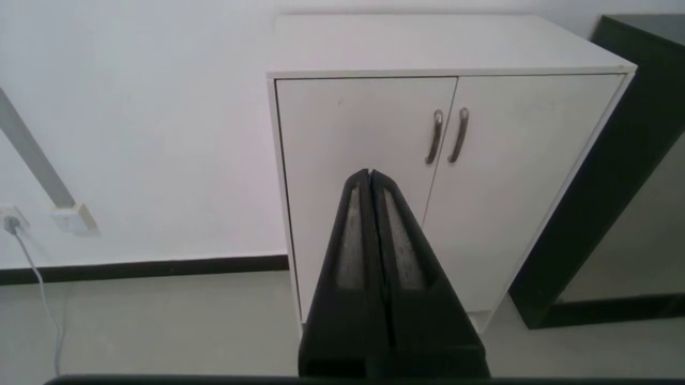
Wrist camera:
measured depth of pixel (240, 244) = 94.5 cm
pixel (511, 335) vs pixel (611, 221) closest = pixel (611, 221)
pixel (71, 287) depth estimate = 96.3 cm
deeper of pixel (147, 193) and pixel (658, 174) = pixel (147, 193)
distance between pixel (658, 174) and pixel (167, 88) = 85.3 cm
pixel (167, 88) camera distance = 64.6 cm
